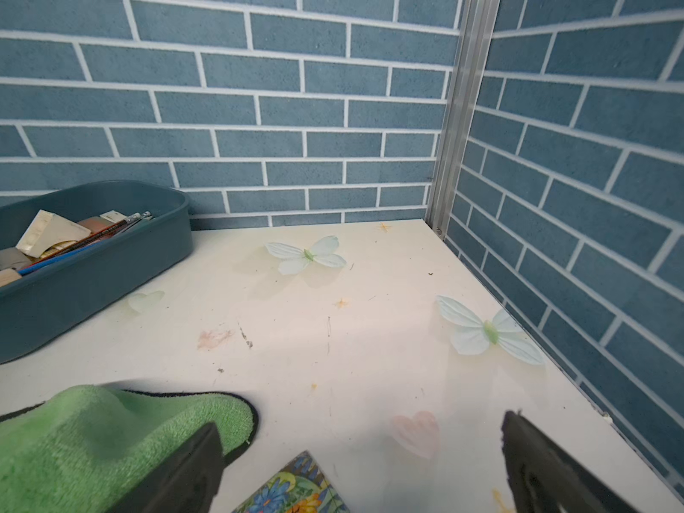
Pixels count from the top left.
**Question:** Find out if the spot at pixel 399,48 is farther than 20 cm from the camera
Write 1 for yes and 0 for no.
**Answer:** 1

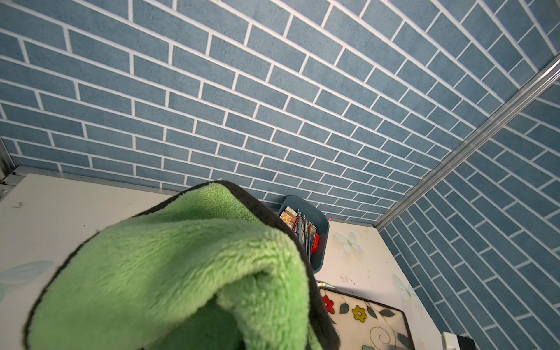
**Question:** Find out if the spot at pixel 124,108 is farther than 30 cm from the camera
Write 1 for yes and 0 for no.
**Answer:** 1

